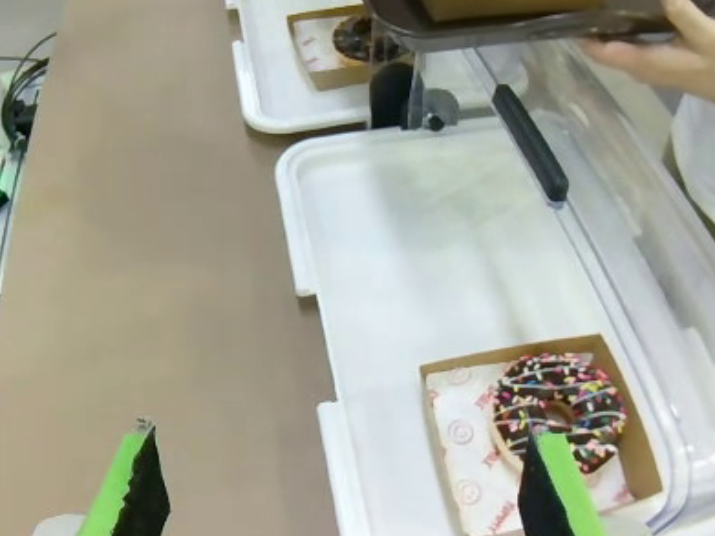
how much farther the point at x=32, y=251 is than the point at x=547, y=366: 131 mm
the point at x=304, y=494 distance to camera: 438 mm
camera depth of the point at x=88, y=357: 508 mm
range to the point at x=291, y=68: 740 mm
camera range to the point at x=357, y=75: 701 mm
